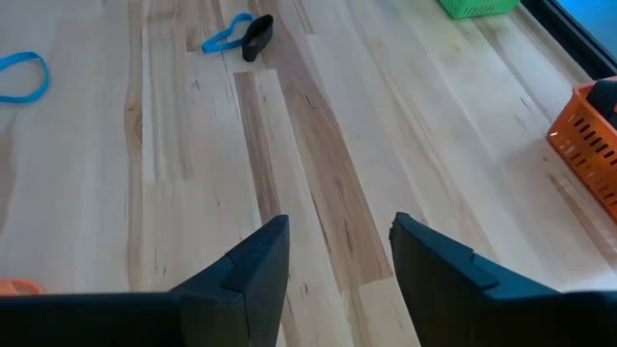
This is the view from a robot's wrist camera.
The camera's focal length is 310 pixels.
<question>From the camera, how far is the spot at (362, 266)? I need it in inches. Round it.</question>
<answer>9 in</answer>
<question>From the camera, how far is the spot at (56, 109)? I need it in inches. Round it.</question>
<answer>11 in</answer>
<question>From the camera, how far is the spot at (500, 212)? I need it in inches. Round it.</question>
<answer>11 in</answer>
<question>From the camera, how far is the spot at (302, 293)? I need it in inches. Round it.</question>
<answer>9 in</answer>
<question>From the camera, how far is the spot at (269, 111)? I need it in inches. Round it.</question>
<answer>12 in</answer>
